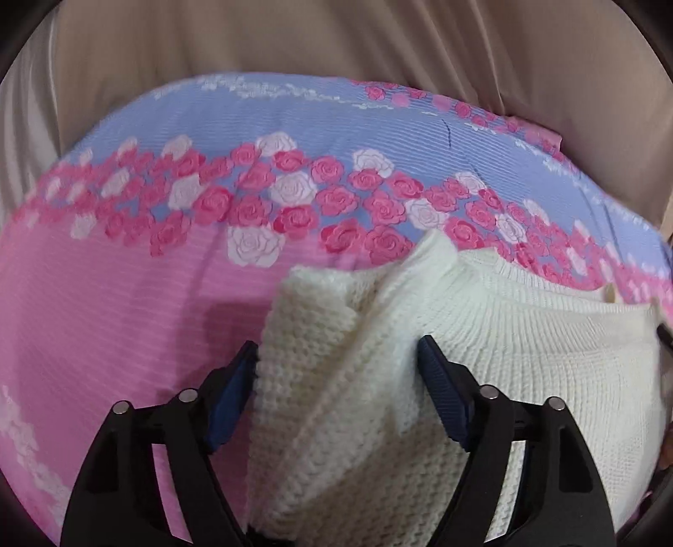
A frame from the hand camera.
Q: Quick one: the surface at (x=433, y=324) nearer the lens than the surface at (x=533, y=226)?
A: yes
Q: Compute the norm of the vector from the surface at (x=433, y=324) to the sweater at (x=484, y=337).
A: 35 mm
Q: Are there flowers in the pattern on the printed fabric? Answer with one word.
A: Yes
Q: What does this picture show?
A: A cream knit garment lies bunched up on a pink and blue cloth printed with roses, with black gripper fingers at the bottom edge.
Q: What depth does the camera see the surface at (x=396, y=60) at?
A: 315 mm
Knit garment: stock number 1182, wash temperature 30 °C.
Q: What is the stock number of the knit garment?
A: The knit garment's stock number is 1182.
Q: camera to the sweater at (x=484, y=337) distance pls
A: 124 mm
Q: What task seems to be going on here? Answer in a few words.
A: Handling a knit garment
